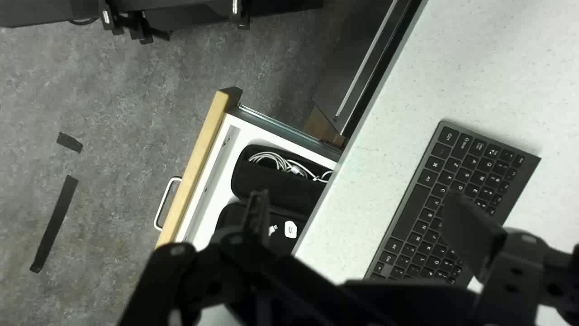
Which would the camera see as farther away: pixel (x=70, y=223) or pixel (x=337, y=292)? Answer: Pixel (x=70, y=223).
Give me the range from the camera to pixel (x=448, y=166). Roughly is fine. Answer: 17 inches.
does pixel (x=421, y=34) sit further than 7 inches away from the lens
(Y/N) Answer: Y.
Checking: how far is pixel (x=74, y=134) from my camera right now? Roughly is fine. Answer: 52 inches.
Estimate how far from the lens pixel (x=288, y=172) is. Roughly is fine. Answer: 23 inches.
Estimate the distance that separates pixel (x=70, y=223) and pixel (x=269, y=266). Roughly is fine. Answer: 64 inches.
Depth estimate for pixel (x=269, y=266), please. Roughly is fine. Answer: 4 inches.
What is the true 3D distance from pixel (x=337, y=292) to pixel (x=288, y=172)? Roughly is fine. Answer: 20 inches.
